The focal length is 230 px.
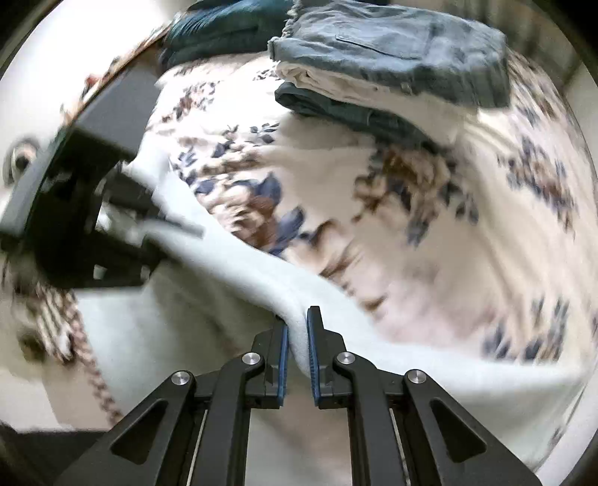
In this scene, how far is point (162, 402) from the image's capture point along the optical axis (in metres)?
0.048

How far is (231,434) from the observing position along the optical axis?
0.133 feet

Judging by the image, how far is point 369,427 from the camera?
4.1cm

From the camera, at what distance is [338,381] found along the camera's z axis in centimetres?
6.3

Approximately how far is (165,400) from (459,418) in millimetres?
86

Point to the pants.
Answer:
(243, 261)

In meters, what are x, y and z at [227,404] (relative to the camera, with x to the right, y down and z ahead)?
(-0.018, 0.040, 0.050)

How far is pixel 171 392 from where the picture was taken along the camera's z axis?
52 mm

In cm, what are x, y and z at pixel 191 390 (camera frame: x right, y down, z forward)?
(-3.2, 4.1, 5.5)

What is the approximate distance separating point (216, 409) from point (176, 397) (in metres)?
0.014

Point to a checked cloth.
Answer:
(56, 310)

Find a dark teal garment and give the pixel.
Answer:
(224, 29)

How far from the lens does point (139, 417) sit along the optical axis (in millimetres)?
41

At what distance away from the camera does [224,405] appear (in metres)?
0.049

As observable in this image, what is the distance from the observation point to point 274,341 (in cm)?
8.4
